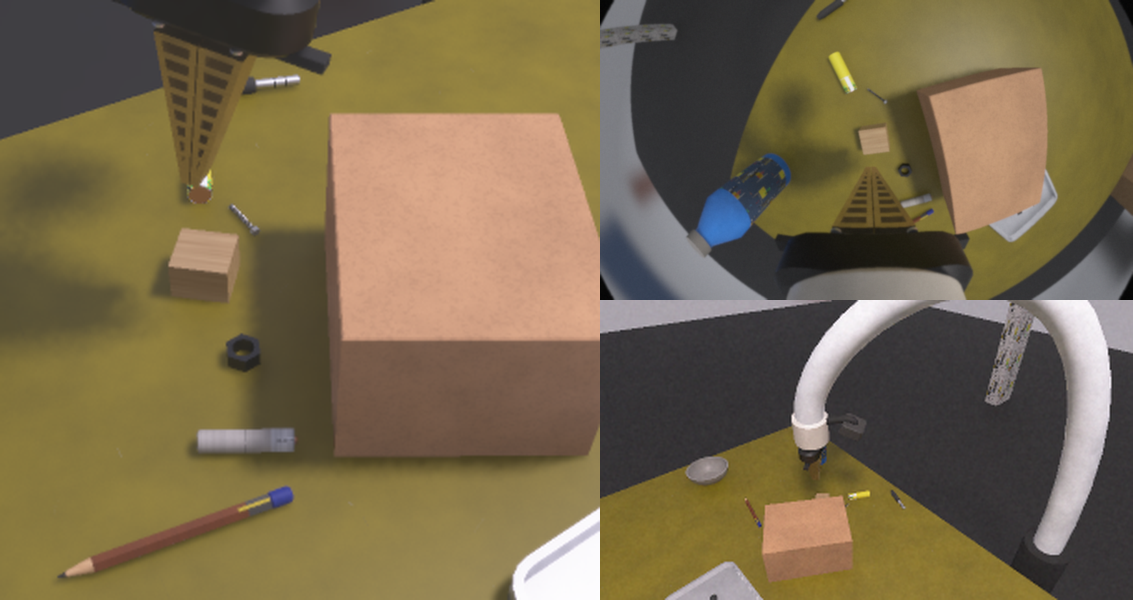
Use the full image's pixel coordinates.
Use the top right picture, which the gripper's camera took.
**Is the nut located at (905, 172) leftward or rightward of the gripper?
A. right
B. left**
A. right

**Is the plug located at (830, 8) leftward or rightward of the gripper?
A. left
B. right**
A. left

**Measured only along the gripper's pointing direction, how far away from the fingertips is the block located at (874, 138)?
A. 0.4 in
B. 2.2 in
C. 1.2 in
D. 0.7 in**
B. 2.2 in

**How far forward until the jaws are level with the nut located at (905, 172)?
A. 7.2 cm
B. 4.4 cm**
A. 7.2 cm

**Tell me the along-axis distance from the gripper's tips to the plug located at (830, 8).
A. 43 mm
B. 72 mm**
B. 72 mm

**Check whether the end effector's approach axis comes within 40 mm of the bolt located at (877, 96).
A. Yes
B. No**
B. No

